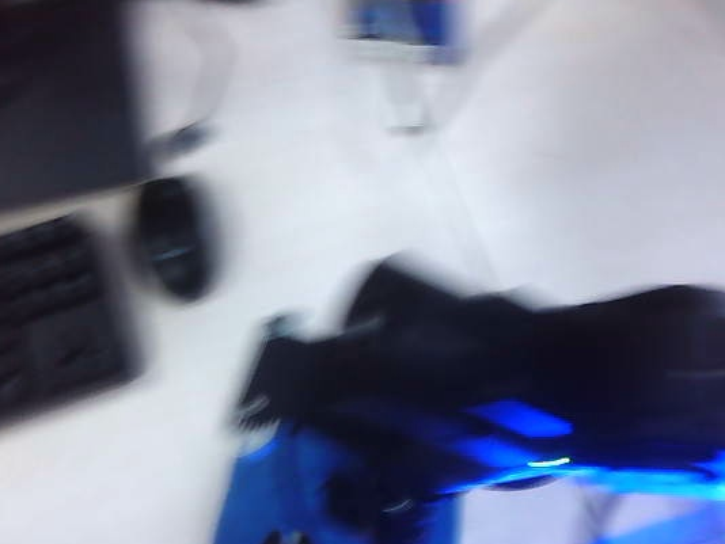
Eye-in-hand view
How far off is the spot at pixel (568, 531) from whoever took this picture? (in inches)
16.8 in.

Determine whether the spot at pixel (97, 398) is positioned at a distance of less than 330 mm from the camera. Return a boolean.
False

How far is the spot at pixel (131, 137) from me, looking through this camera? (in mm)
529 mm.

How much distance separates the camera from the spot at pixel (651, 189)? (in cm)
53.3 cm.

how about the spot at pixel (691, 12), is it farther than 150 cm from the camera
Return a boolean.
False

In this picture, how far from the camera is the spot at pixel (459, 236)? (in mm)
511 mm.

